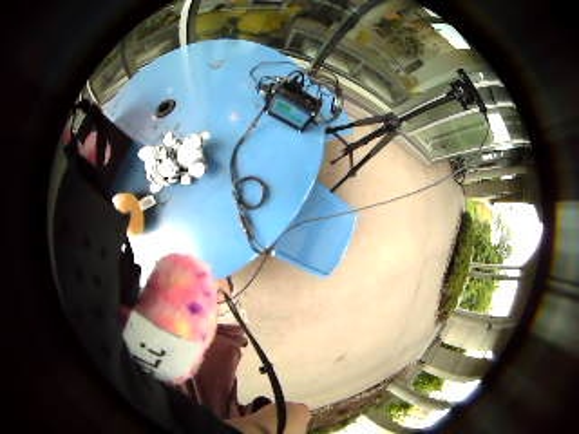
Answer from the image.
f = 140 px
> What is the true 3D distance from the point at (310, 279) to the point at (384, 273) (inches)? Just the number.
40.7
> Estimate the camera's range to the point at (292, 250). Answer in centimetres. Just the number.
69.2
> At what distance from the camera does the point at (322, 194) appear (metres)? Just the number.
0.724
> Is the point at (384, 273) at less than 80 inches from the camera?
yes
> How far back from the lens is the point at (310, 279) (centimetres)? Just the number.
116.1
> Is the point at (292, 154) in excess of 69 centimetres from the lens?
no
